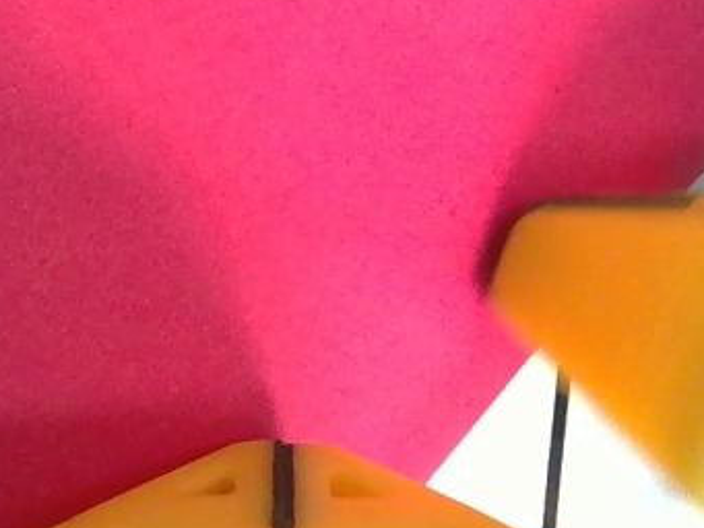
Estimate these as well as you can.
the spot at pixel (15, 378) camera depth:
74 mm
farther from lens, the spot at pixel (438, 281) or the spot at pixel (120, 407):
The spot at pixel (438, 281)
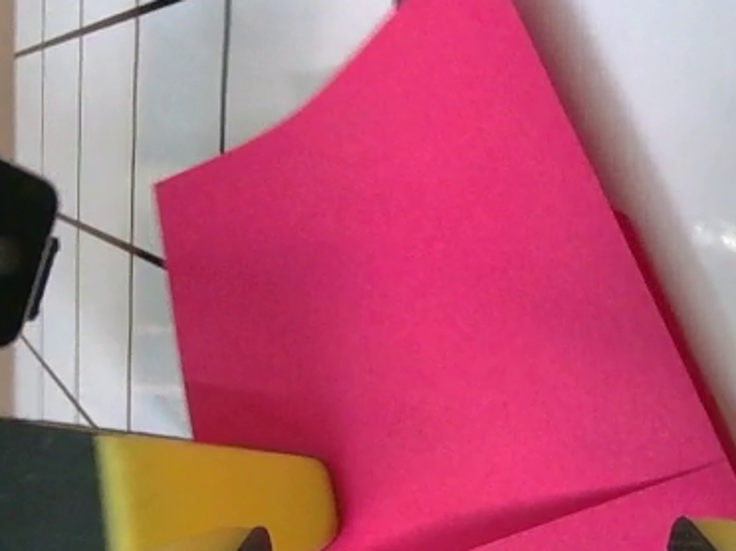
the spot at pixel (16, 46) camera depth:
588 mm
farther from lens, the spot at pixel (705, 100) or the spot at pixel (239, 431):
The spot at pixel (239, 431)
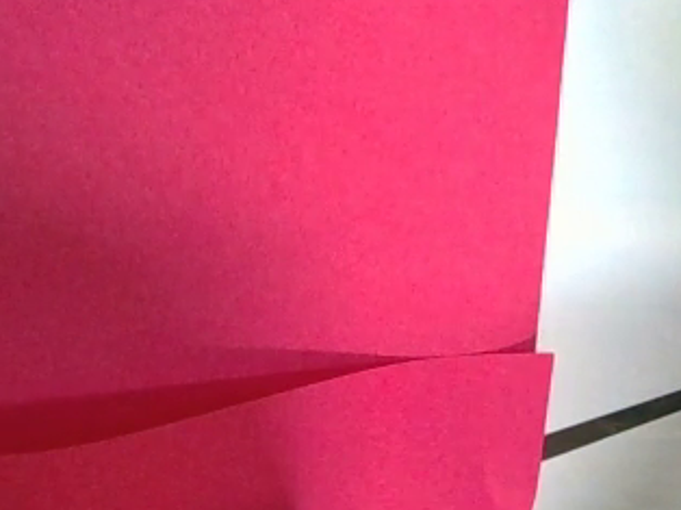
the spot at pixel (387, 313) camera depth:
101 mm
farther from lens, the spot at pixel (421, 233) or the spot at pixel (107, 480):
The spot at pixel (421, 233)
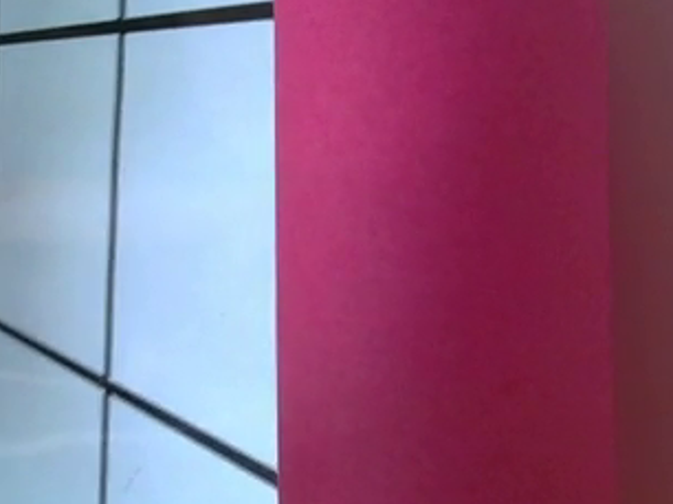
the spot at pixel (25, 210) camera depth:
304 mm
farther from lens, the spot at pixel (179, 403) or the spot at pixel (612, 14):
The spot at pixel (179, 403)
